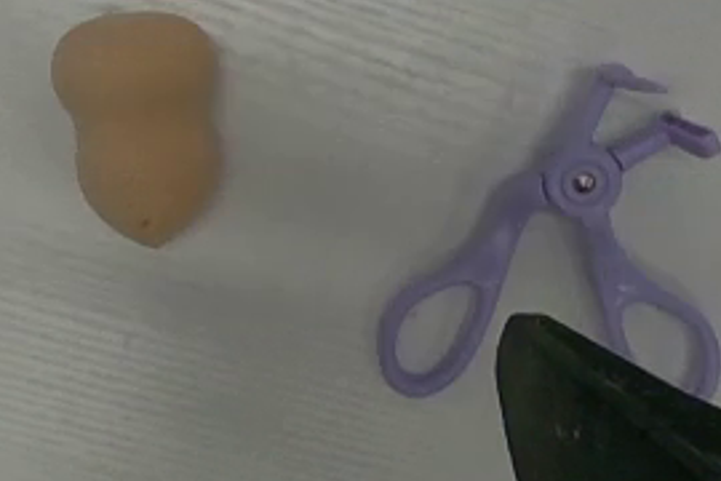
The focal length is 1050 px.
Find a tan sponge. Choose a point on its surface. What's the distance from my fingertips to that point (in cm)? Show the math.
Where the fingertips would meet: pixel (189, 332), depth ≈ 14.9 cm
Tan sponge: pixel (137, 124), depth ≈ 23.9 cm
Ahead = object depth - fingertip depth = 23.9 - 14.9 = 9.0 cm
Right of the fingertips ≈ -1.5 cm
Down from the fingertips ≈ -3.7 cm
Total distance = √(ahead² + right² + down²) = √(9.0² + (-1.5)² + (-3.7)²) = 9.8 cm
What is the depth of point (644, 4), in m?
0.258
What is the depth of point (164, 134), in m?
0.240
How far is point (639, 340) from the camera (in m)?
0.269
